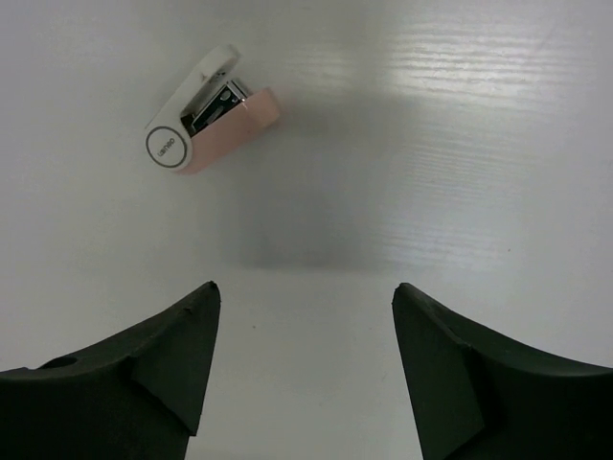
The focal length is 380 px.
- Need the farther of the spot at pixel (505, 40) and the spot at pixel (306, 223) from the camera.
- The spot at pixel (306, 223) sits farther back.
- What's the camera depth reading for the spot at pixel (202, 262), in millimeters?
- Roughly 245 mm.
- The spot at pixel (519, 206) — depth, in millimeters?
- Roughly 204 mm.
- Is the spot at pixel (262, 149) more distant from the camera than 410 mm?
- No
